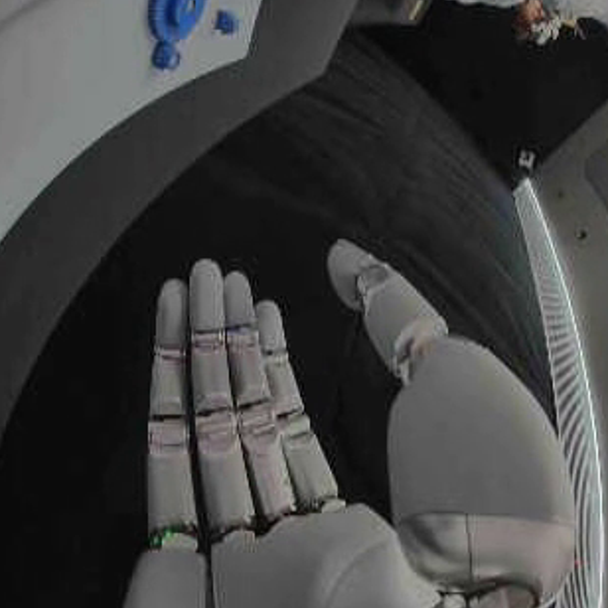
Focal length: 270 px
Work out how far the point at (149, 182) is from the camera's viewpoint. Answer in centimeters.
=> 29.8 centimeters
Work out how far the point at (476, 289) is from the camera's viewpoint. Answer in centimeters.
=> 109.4 centimeters
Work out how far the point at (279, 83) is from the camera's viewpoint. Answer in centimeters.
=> 48.8 centimeters
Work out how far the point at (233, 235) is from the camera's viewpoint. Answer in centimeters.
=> 71.3 centimeters
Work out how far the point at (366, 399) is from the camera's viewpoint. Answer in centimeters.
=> 63.7 centimeters
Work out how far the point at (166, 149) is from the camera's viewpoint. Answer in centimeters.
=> 29.8 centimeters
